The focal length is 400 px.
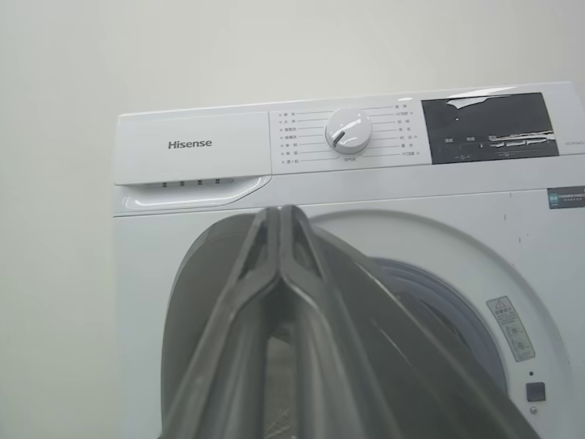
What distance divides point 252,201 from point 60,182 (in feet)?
2.768

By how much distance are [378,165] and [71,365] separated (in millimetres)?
1044

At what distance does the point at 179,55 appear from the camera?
105.4 cm

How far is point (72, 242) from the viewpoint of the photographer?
1079 millimetres

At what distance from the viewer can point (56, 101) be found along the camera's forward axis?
1066mm

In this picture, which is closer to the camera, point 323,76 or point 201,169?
point 201,169

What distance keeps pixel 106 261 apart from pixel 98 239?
65mm

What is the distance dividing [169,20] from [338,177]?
2.806 feet

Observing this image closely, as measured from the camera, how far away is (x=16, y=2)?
106.0cm

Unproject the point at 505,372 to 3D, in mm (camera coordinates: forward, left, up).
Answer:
(493, -260, -187)

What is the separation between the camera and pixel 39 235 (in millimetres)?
1080

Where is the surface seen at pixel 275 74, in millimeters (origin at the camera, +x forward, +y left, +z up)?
(1050, 48, 394)

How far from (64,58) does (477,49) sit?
1.142m

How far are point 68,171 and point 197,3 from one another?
1.928ft

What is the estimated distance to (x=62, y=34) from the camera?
106.0 cm

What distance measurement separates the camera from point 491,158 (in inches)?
18.85

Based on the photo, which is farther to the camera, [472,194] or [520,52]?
[520,52]

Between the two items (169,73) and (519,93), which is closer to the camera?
(519,93)

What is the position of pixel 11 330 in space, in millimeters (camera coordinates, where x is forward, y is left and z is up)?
(1090, 784, -310)

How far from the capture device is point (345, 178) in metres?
0.484

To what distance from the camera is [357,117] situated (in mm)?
482
